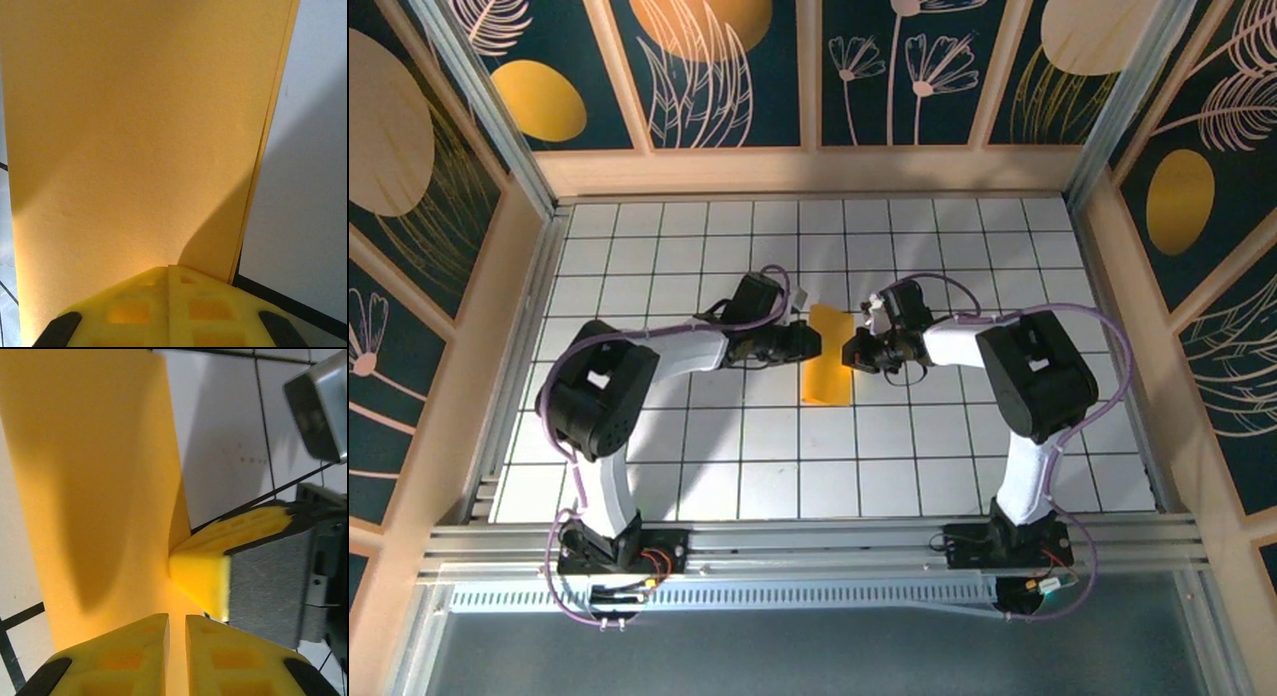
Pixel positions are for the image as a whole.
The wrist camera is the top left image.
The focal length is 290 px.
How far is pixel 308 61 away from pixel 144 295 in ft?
0.213

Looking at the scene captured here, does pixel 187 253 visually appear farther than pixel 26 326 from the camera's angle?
No

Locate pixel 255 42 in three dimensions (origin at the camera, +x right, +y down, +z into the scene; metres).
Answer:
(0.019, -0.030, 0.066)

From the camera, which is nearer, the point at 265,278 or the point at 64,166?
the point at 265,278

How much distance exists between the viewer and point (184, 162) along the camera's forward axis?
0.273 feet

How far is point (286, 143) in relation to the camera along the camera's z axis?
0.214 ft

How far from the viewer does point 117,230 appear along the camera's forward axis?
4.24 inches

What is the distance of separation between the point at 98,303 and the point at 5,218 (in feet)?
0.508

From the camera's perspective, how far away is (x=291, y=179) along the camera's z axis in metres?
0.066

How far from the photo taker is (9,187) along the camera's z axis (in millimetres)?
165

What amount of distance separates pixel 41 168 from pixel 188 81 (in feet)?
0.322

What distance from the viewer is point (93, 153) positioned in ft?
0.362

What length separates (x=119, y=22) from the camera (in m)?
0.091

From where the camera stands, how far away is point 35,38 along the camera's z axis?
12.4cm

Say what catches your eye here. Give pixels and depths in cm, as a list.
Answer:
- paper (132,130): 9.5 cm

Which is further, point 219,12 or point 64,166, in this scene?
point 64,166

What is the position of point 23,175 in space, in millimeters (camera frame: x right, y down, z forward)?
(-83, 1, 154)
